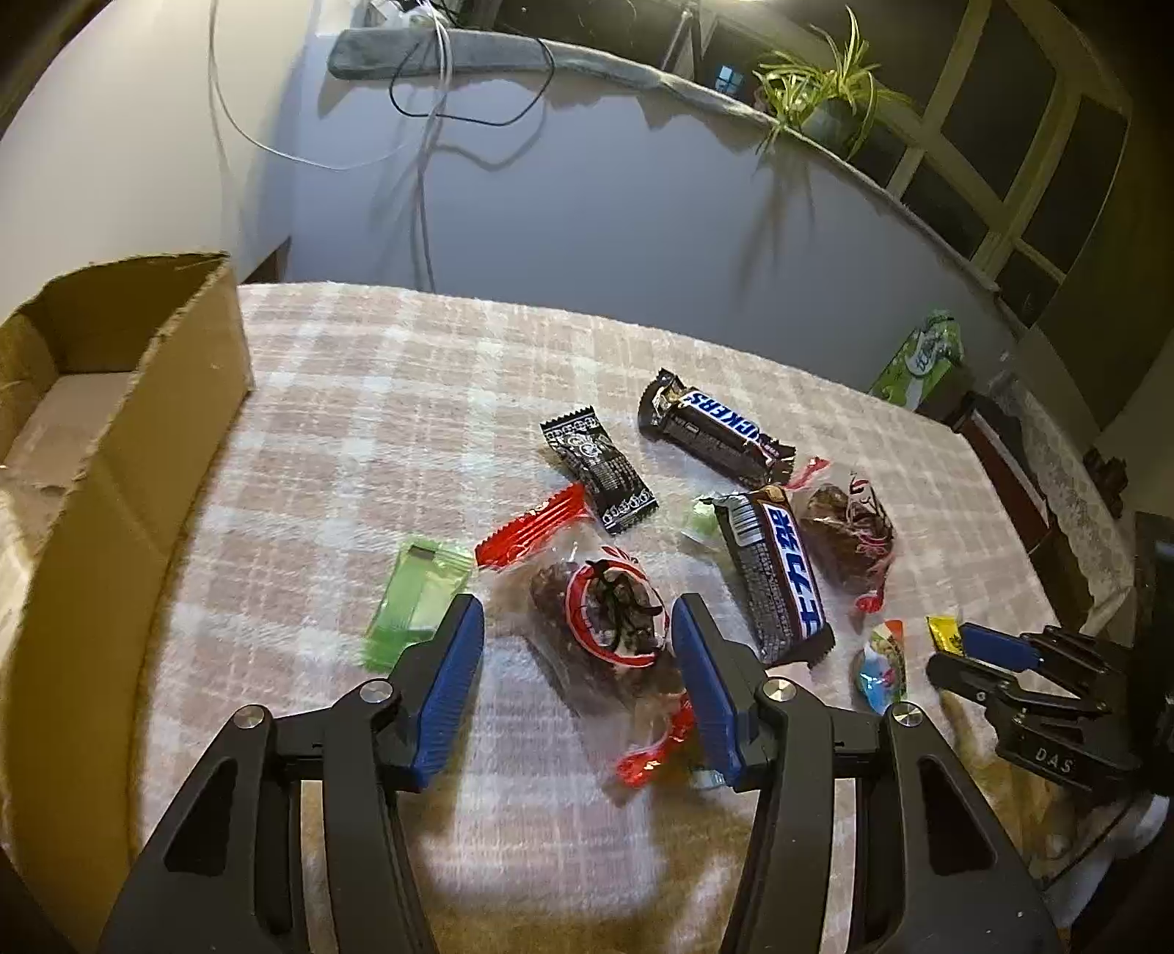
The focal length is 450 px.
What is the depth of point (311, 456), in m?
0.149
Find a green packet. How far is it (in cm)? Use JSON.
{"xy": [430, 571], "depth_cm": 13.4}
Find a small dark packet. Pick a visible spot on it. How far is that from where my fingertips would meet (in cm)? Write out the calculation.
Where the fingertips would meet: at (578, 604), depth ≈ 13.1 cm
Small dark packet: at (621, 498), depth ≈ 17.2 cm
Ahead = object depth - fingertip depth = 17.2 - 13.1 = 4.1 cm
Right of the fingertips ≈ 1.7 cm
Down from the fingertips ≈ -3.0 cm
Distance = √(ahead² + right² + down²) = √(4.1² + 1.7² + (-3.0)²) = 5.4 cm
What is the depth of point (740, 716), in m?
0.067
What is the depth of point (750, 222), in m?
0.561
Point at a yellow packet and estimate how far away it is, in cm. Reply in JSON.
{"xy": [943, 627], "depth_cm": 18.2}
